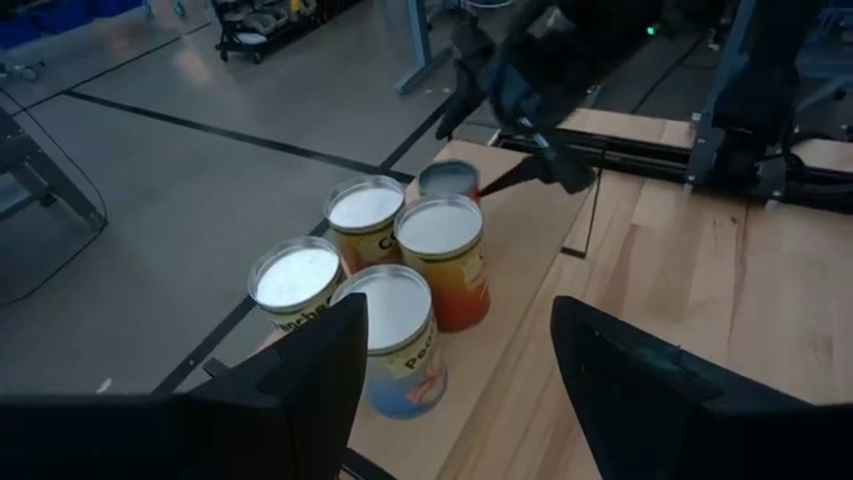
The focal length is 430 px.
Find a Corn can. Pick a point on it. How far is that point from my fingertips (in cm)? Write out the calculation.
Where the fingertips would meet: at (469, 319), depth: about 11.0 cm
Corn can: at (297, 274), depth: about 31.1 cm
Ahead = object depth - fingertip depth = 31.1 - 11.0 = 20.1 cm
Right of the fingertips: about -10.5 cm
Down from the fingertips: about 0.3 cm
Straight-line distance = sqrt(ahead^2 + right^2 + down^2) = sqrt(20.1^2 + (-10.5)^2 + 0.3^2) = 22.7 cm
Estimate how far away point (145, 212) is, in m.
2.309
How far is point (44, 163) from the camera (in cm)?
202.2
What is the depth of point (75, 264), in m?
2.070
